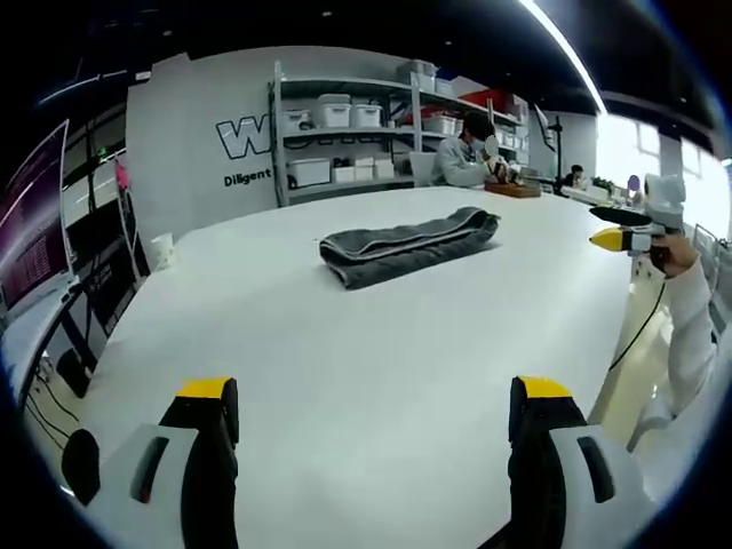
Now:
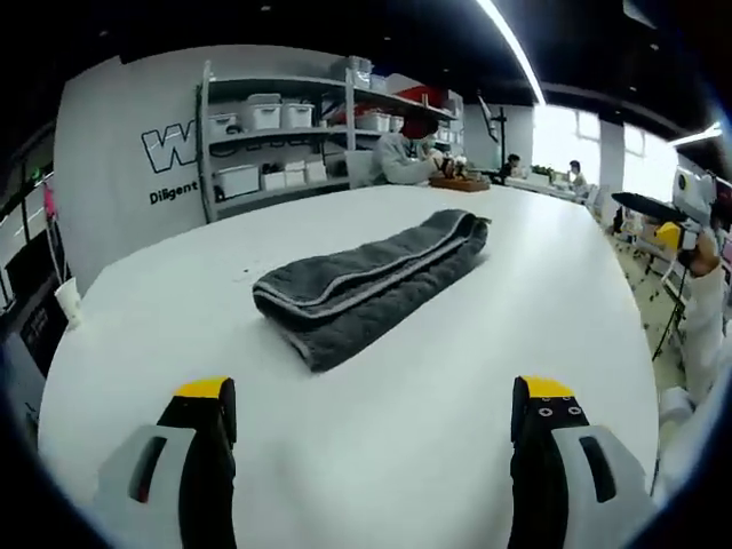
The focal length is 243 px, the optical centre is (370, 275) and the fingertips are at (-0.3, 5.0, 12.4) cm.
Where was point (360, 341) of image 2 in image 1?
[377, 277]
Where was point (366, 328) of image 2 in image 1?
[382, 271]
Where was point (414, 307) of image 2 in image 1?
[419, 266]
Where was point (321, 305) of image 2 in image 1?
[360, 254]
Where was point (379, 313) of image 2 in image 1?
[393, 264]
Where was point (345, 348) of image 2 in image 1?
[367, 279]
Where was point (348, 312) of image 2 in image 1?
[374, 260]
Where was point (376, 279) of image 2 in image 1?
[397, 245]
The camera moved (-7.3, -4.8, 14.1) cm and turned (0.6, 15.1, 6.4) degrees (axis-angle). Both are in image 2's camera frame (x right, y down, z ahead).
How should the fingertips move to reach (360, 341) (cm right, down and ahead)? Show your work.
Match in image 1: (377, 277)
Lens distortion: small
Without the rotation = (377, 277) rotated by (-0.6, -15.1, -6.4) degrees = (312, 282)
Disparity in y = 282 - 341 = -59 px
Pixels from centre = 282 - 275 = 7 px
Depth = (focal length * move down - pixels from centre * move ahead) / disparity = (243 * (-4.8) - 7 * 14.1) / (-59) = (-1166.4 - 98.7) / (-59) = -1265.1 / (-59) = 21.4 cm
Right of the camera ≈ -0.9 cm
Down from the camera ≈ 6.0 cm
Offset = (right, down, depth) - fingertips = (-0.9, 6.0, 21.4) - (-0.3, 5.0, 12.4) = (-0.6, 1.0, 9.0) cm
If I closed now, would that point be between the fingertips? no
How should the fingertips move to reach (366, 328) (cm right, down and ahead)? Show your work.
Match in image 1: (382, 271)
Lens distortion: small
Without the rotation = (382, 271) rotated by (-0.6, -15.1, -6.4) degrees = (317, 276)
Disparity in y = 276 - 328 = -52 px
Pixels from centre = 276 - 275 = 1 px
Depth = (focal length * move down - pixels from centre * move ahead) / disparity = (243 * (-4.8) - 1 * 14.1) / (-52) = (-1166.4 - 14.1) / (-52) = -1180.5 / (-52) = 22.7 cm
Right of the camera ≈ -0.4 cm
Down from the camera ≈ 5.1 cm
Offset = (right, down, depth) - fingertips = (-0.4, 5.1, 22.7) - (-0.3, 5.0, 12.4) = (-0.1, 0.1, 10.3) cm
If I closed now, would that point be between the fingertips? no
